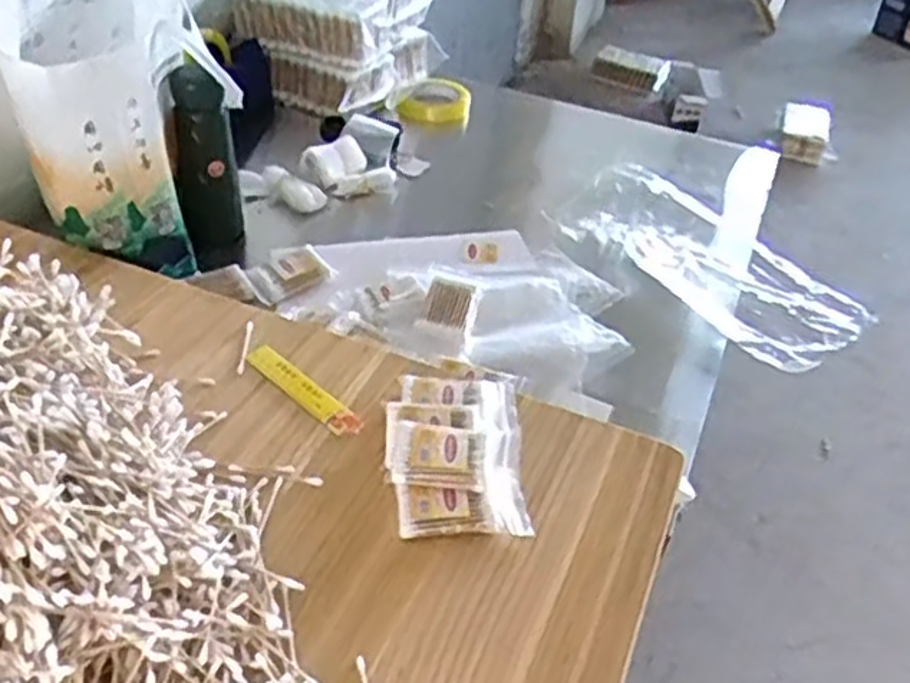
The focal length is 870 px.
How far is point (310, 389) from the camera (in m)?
0.81
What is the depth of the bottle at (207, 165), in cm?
103.0
